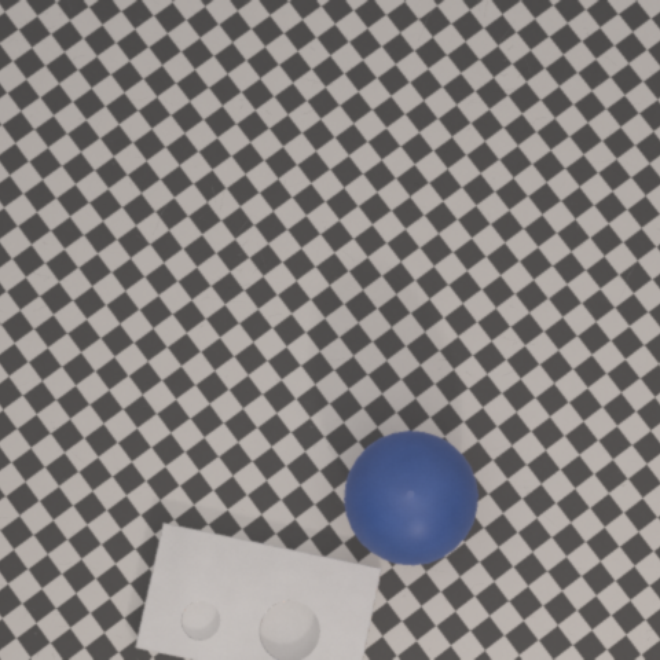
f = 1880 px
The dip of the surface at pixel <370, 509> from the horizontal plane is 39°.
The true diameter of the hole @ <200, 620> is 2 cm.
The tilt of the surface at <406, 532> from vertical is 56°.
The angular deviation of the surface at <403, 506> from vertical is 79°.
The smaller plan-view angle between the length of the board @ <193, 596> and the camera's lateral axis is 12°.
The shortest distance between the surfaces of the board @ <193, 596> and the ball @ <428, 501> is 1 cm.
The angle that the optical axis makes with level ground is 81°.
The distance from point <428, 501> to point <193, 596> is 14 cm.
